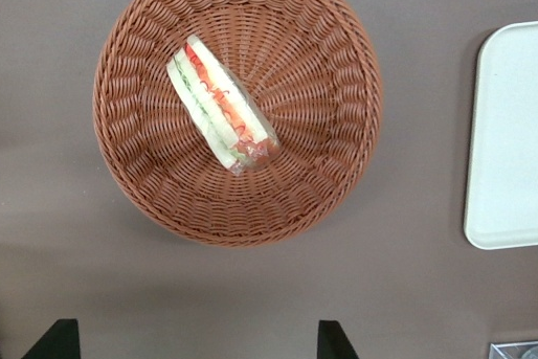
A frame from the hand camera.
pre-approach end effector alignment for the basket @ column 147, row 181:
81 millimeters left / 19 millimeters up
up/down move to align with the sandwich @ column 220, row 108 (tool frame):
96 millimeters up
the sandwich @ column 220, row 108 sideways distance from gripper:
3 millimeters right
TCP to the sandwich @ column 220, row 108 along tool axis:
219 millimeters
gripper advance to level with the basket @ column 147, row 181:
299 millimeters
